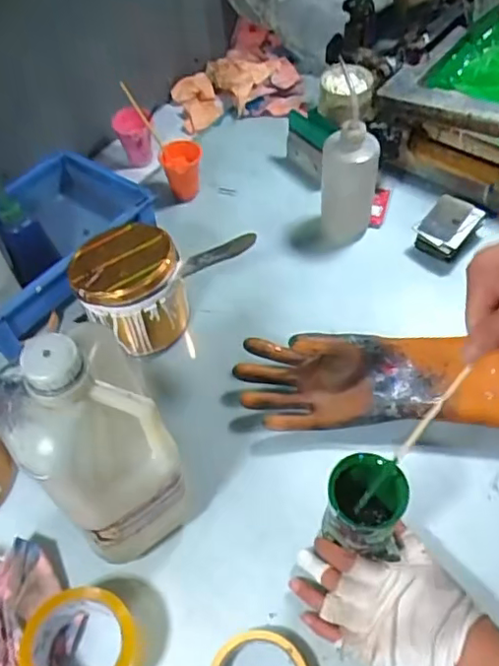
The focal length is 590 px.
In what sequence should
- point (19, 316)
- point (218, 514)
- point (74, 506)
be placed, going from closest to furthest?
point (74, 506) → point (218, 514) → point (19, 316)

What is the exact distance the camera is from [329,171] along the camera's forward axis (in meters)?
0.78

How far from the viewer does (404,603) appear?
0.54 meters

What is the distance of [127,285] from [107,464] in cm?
27.7

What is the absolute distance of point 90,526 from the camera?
1.649ft

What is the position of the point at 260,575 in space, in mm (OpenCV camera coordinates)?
(11, 259, 619)

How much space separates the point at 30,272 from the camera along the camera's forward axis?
81.8 centimetres

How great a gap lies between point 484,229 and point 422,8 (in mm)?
389

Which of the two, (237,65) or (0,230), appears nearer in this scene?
(0,230)

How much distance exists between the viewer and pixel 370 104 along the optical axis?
3.058 ft

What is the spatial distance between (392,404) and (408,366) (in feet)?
0.18

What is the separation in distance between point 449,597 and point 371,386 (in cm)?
24.2

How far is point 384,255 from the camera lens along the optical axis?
2.948 ft

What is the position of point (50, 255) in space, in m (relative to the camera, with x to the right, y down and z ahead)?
(-0.277, -0.108, 0.821)

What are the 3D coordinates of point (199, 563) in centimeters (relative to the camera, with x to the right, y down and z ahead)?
(-5.4, 24.6, 62.2)

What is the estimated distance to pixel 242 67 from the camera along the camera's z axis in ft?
3.72

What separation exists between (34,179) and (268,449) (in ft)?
1.94

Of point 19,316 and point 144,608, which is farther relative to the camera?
point 19,316

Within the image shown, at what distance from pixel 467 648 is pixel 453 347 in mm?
341

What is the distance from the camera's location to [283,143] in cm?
103.6

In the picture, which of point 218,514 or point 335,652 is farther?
point 218,514

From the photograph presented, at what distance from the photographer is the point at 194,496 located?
0.65 m

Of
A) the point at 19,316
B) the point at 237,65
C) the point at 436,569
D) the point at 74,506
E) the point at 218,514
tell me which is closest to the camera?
the point at 74,506
